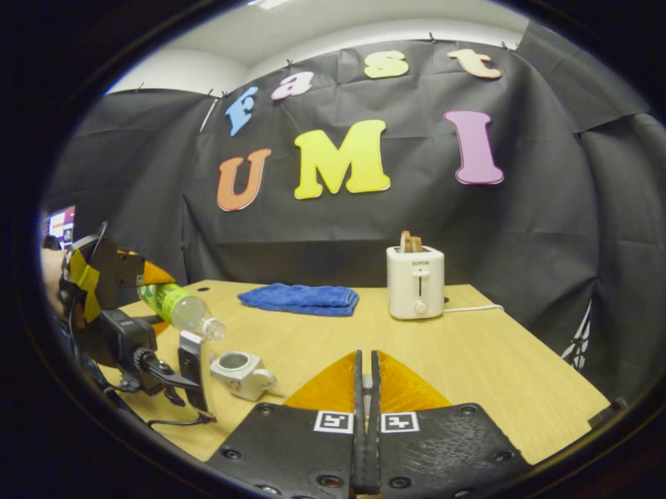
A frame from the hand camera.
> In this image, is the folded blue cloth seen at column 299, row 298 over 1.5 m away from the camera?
no
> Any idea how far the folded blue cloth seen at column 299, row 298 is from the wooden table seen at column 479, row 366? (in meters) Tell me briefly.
0.499 m
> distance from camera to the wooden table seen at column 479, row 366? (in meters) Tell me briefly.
That's 0.230 m.
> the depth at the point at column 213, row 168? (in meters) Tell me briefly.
0.996 m or so.
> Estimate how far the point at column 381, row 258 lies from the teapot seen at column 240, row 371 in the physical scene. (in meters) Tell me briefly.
approx 0.583 m
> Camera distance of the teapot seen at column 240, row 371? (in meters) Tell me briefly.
0.212 m, roughly.
